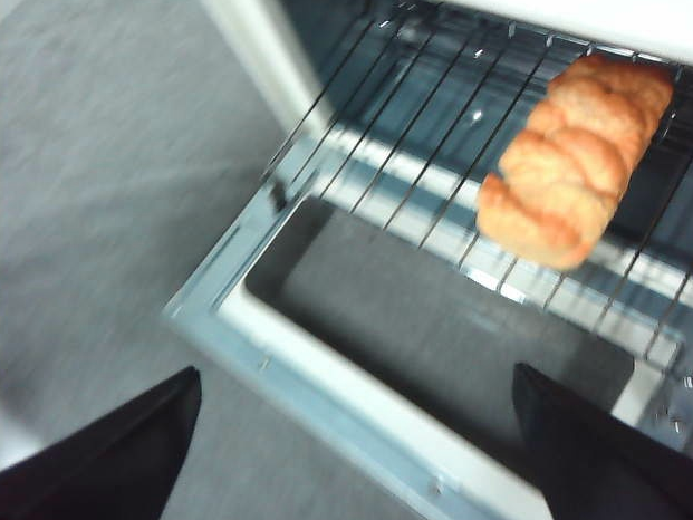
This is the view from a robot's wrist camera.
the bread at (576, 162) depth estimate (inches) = 8.4
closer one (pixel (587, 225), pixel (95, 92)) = pixel (587, 225)
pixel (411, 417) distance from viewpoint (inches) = 10.7
